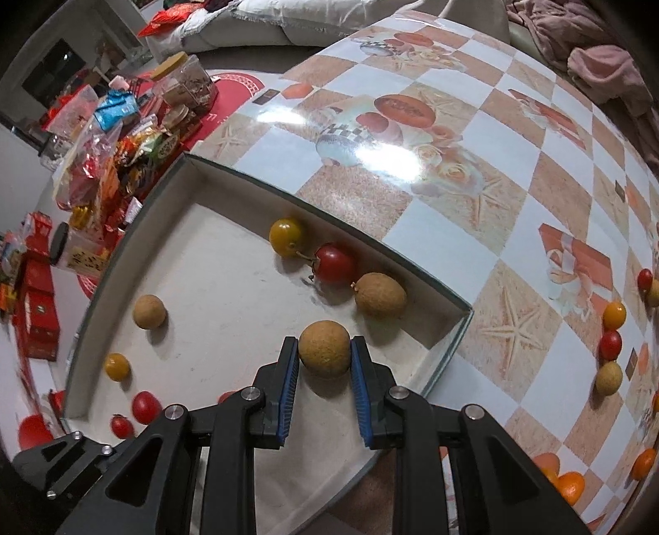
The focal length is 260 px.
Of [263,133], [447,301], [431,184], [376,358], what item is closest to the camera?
[447,301]

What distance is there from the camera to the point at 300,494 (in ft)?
0.345

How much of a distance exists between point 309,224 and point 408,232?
0.192ft

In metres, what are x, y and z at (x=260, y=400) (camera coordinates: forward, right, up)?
(0.071, -0.022, -0.042)

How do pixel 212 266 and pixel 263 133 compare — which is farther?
pixel 263 133

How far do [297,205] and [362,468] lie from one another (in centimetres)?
12.8

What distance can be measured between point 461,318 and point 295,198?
0.321ft

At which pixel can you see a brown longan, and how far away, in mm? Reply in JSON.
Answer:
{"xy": [324, 348], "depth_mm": 106}

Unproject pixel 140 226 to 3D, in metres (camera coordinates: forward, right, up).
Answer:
(0.150, -0.140, 0.033)

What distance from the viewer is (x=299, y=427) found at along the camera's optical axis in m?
0.120

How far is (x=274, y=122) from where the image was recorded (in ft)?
0.630

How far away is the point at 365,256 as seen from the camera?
123 mm

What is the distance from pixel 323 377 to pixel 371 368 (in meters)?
0.031

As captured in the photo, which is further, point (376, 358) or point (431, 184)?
point (431, 184)

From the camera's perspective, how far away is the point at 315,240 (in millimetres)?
146

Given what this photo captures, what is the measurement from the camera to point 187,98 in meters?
0.458

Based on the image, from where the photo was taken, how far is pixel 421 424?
60 millimetres

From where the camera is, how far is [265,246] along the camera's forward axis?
0.155 metres
